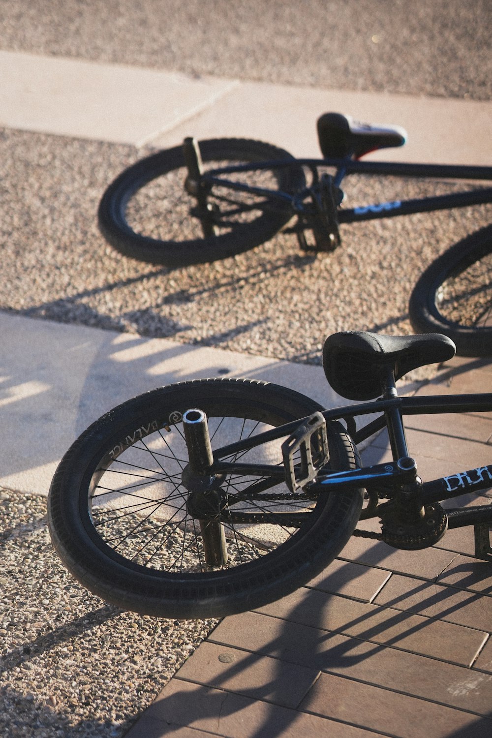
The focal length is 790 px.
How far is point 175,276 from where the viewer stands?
176 inches

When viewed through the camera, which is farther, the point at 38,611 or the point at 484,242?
the point at 484,242

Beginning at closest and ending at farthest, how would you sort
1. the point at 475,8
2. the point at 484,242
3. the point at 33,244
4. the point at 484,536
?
the point at 484,536 < the point at 484,242 < the point at 33,244 < the point at 475,8

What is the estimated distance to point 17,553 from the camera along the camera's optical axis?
2.79 m

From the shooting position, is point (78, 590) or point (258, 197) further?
point (258, 197)

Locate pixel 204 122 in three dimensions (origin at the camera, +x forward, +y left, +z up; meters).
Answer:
(6.23, 0.32, 1.93)

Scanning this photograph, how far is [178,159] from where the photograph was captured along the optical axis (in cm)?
460

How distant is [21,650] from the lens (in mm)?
2432

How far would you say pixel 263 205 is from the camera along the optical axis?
417 centimetres

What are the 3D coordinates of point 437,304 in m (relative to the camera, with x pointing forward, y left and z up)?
(3.59, -0.86, 0.29)

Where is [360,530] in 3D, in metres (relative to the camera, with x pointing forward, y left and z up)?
(2.45, -0.35, -0.50)

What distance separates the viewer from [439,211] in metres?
5.13

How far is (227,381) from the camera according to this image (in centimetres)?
255

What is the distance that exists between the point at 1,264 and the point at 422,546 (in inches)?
125

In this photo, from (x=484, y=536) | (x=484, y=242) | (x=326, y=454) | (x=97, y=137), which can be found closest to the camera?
(x=326, y=454)

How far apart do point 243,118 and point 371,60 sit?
1.90m

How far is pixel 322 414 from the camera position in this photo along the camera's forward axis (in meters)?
2.29

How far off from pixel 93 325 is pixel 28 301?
446 millimetres

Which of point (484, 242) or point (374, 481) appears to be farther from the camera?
point (484, 242)

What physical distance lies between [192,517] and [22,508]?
0.87 m

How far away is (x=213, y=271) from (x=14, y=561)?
2.23 meters

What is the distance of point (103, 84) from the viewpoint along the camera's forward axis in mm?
6844

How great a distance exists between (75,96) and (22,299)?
9.89 ft
